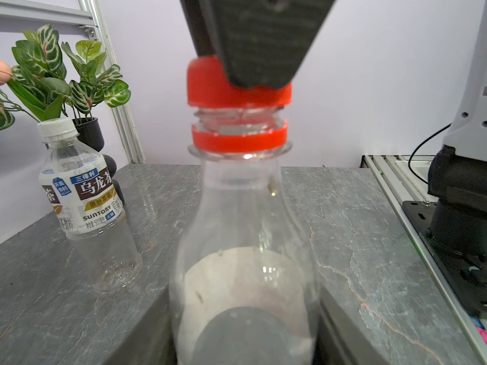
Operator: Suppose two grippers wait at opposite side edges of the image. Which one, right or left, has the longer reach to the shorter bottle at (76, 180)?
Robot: Right
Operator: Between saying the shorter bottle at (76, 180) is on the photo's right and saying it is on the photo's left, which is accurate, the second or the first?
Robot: The second
